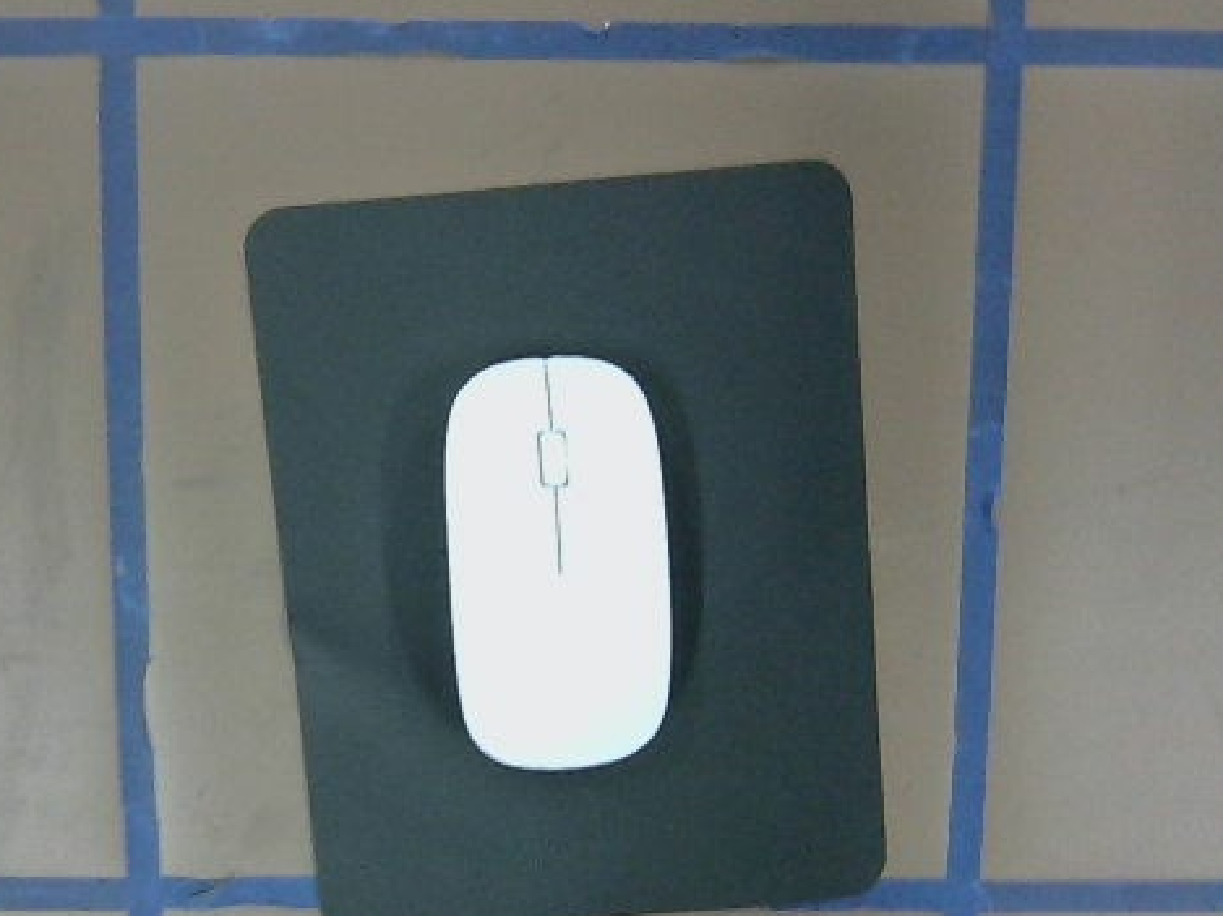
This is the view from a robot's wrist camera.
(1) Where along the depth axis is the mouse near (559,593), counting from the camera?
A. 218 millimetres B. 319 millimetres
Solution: B.
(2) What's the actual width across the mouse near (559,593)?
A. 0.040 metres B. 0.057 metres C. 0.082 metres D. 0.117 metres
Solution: B.
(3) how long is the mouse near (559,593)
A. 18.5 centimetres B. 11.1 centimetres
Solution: B.
